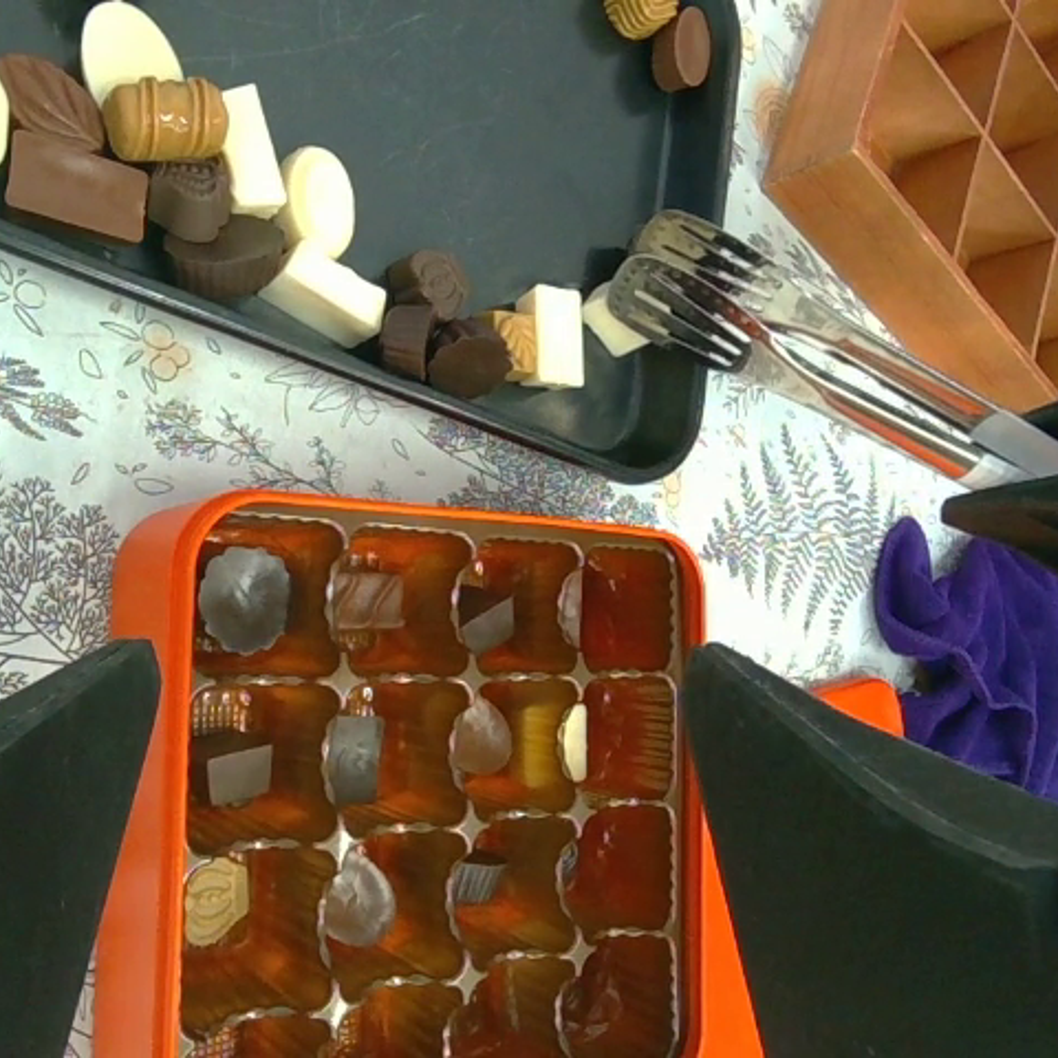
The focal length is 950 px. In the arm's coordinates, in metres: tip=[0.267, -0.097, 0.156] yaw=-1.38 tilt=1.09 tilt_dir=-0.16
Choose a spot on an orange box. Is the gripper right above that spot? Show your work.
Orange box: pixel (153, 571)
Going straight down, the gripper lands at: (137, 651)
Error right in the picture ≈ -0.008 m
Error up in the picture ≈ 0.020 m
Picture right, in the arm's axes = (cos(yaw), sin(yaw)) = (cos(-1.38), sin(-1.38)) = (0.190, -0.982)
Picture up, in the arm's axes = (-sin(yaw), cos(yaw)) = (0.982, 0.190)
Move = error right · picture right + error up · picture up = -0.008 · (0.190, -0.982) + 0.020 · (0.982, 0.190) = (0.018, 0.012) m
Goal = tip + move = (0.267, -0.097) + (0.018, 0.012) = (0.285, -0.085) m
Length of the move = √(0.018² + 0.012²) = 0.022 m
Lined up (within 0.02 m)? 0.022 ≥ 0.02, so no
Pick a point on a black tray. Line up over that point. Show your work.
Black tray: pixel (486, 104)
Going straight down, the gripper lands at: (137, 651)
Error right in the picture ≈ 0.120 m
Error up in the picture ≈ 0.205 m
Picture right, in the arm's axes = (cos(yaw), sin(yaw)) = (cos(-1.38), sin(-1.38)) = (0.190, -0.982)
Picture up, in the arm's axes = (-sin(yaw), cos(yaw)) = (0.982, 0.190)
Move = error right · picture right + error up · picture up = 0.120 · (0.190, -0.982) + 0.205 · (0.982, 0.190) = (0.224, -0.079) m
Goal = tip + move = (0.267, -0.097) + (0.224, -0.079) = (0.491, -0.176) m
Length of the move = √(0.224² + (-0.079)²) = 0.238 m
Lined up before moving (within 0.02 m)? 0.238 ≥ 0.02, so no
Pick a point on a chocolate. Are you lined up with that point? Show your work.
Chocolate: pixel (49, 100)
Going straight down, the gripper lands at: (137, 651)
Error right in the picture ≈ -0.036 m
Error up in the picture ≈ 0.146 m
Picture right, in the arm's axes = (cos(yaw), sin(yaw)) = (cos(-1.38), sin(-1.38)) = (0.190, -0.982)
Picture up, in the arm's axes = (-sin(yaw), cos(yaw)) = (0.982, 0.190)
Move = error right · picture right + error up · picture up = -0.036 · (0.190, -0.982) + 0.146 · (0.982, 0.190) = (0.137, 0.063) m
Goal = tip + move = (0.267, -0.097) + (0.137, 0.063) = (0.404, -0.034) m
Length of the move = √(0.137² + 0.063²) = 0.151 m
Lined up (within 0.02 m)? 0.151 ≥ 0.02, so no
